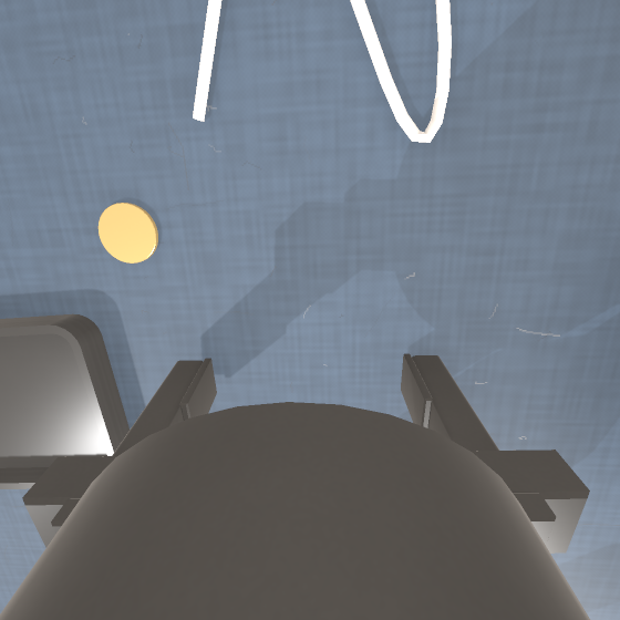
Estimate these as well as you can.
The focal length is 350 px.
Q: distance between point (545,83) and the coin @ (127,233), in cm?
Answer: 13.6
Which is at a greater distance from the camera, the coin @ (127,233) or point (545,83)?
Answer: coin @ (127,233)
Which lies at the greater depth: point (4,314) or point (16,78)?
Answer: point (4,314)
Depth estimate for point (186,109), please. Report lengths in cm.
Answer: 10.7
